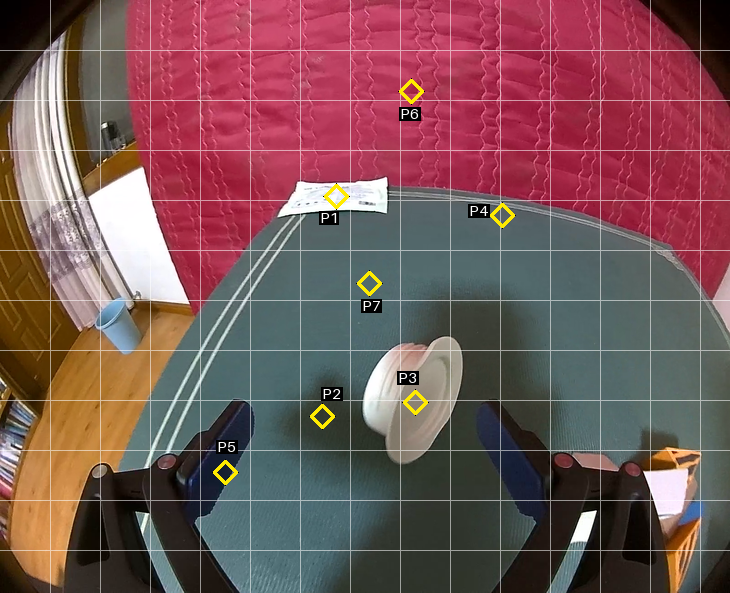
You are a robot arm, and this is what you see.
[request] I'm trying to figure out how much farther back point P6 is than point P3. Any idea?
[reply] 0.194 m
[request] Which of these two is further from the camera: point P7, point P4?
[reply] point P4
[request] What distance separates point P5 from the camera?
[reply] 0.077 m
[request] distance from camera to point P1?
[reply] 0.368 m
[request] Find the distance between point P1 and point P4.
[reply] 0.233 m
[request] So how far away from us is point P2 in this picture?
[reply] 0.162 m
